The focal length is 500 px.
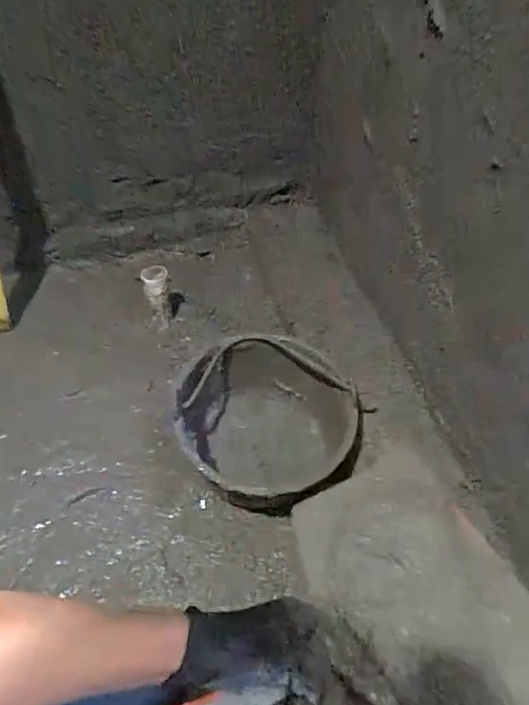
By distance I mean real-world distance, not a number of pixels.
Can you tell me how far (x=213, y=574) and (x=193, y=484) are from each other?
0.462 feet

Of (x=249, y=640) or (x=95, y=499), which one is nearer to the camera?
(x=249, y=640)

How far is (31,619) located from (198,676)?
5.68 inches

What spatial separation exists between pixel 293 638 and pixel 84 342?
778 mm

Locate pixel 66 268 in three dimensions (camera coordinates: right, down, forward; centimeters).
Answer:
(-42.2, -17.8, 106.9)

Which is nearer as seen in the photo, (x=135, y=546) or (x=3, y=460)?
(x=135, y=546)

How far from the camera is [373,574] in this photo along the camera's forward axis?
445mm

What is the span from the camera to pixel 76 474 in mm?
842

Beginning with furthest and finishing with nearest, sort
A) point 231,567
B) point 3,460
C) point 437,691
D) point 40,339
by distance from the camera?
1. point 40,339
2. point 3,460
3. point 231,567
4. point 437,691

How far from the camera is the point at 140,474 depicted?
836mm

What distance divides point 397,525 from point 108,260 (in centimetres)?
83.4

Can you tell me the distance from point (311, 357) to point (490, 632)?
48.7 cm

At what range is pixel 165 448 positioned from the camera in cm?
85.3

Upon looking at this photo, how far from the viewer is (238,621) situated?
0.424 m

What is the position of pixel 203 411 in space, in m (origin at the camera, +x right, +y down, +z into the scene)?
(-0.109, 0.106, 0.896)

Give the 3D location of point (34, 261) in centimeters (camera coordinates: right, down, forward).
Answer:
(-48.9, -19.4, 106.8)

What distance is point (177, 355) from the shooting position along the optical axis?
0.979 metres

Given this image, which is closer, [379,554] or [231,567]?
[379,554]

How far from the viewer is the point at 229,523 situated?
2.602 feet

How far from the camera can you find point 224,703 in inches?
15.85

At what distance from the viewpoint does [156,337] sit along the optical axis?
1029 millimetres

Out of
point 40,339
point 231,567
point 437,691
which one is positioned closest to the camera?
point 437,691
